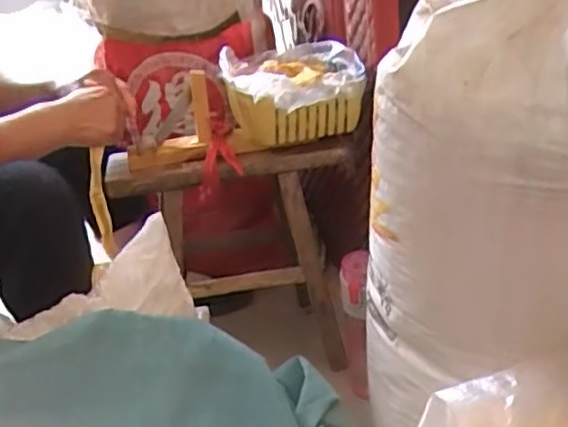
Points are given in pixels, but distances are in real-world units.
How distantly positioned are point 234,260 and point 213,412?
548mm

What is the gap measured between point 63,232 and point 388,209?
0.35 metres

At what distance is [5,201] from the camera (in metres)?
0.72

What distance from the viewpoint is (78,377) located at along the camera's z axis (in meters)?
0.62

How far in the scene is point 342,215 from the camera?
1.30 metres

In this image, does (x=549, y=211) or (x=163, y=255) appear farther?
(x=163, y=255)

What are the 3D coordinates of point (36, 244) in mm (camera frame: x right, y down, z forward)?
(-272, 34, 756)

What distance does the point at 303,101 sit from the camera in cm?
88.2

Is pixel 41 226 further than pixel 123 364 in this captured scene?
Yes

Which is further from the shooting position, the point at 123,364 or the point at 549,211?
the point at 123,364

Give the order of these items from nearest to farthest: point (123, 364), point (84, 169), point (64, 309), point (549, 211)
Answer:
point (549, 211), point (123, 364), point (64, 309), point (84, 169)

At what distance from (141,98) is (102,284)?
1.564 feet

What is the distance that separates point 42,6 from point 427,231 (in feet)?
2.59

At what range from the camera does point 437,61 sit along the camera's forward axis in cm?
54.3

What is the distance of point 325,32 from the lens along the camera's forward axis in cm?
119.8

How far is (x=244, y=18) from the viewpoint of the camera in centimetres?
112.5

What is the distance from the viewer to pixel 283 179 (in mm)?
991

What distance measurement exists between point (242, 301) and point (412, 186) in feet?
2.45

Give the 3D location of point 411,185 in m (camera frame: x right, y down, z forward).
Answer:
(0.112, -0.025, 0.601)

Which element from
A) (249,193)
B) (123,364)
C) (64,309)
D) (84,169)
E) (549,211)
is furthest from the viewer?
(249,193)

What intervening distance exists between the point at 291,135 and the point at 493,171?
47.0 centimetres

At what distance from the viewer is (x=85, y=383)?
616 mm

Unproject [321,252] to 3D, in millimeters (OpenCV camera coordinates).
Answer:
(77, 81, 1412)
